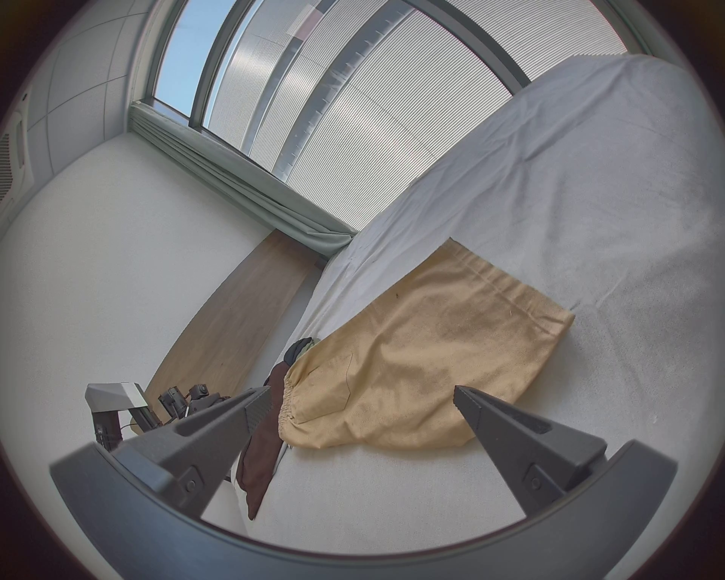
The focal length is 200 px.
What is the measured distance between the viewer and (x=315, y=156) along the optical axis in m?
1.028

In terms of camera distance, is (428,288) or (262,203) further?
(262,203)

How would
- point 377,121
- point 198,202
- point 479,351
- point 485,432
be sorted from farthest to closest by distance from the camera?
1. point 198,202
2. point 377,121
3. point 479,351
4. point 485,432

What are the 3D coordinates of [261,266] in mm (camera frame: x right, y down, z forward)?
(-629, -155, 1147)

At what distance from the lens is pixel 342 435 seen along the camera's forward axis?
0.783 ft

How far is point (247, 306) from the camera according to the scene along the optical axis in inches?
39.00

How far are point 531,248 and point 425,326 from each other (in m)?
0.159

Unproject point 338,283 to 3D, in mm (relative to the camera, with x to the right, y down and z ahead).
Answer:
(-91, -29, 805)

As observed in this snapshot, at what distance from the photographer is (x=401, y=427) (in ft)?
0.561

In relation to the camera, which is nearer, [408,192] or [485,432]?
[485,432]

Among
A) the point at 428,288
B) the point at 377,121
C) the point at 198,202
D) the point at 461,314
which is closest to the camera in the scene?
the point at 461,314

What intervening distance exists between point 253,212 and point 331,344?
1.200 metres

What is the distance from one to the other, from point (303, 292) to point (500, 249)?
45.72 inches

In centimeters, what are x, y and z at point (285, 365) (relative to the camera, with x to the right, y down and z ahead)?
(-23.1, 22.9, 55.7)

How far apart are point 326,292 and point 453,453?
0.751m

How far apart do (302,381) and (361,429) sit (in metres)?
0.234

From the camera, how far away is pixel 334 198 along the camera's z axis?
119.2cm

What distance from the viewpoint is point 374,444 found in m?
0.188

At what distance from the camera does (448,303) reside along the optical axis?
9.06 inches

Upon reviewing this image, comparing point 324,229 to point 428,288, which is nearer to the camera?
point 428,288

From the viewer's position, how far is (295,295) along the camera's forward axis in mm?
1196

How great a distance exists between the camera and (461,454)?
120mm

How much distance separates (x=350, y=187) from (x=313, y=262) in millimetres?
580
